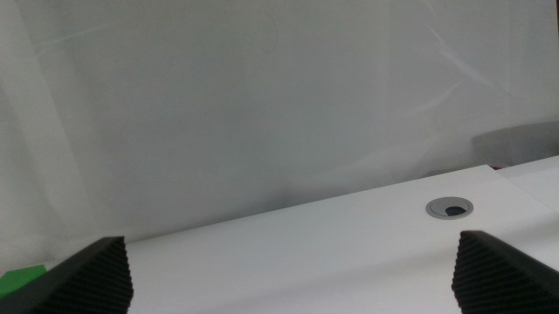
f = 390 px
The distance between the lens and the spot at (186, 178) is 60 cm.
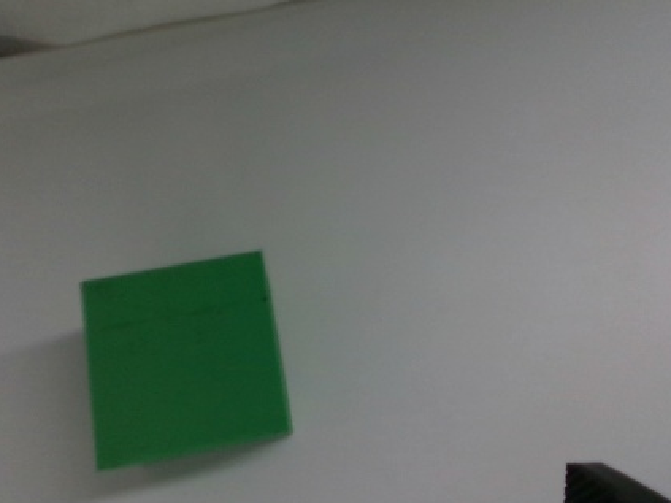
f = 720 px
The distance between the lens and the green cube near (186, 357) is 20 cm.
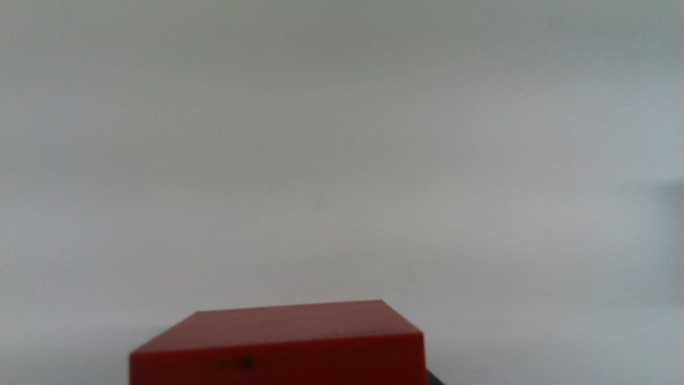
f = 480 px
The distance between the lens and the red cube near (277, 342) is 9 cm.
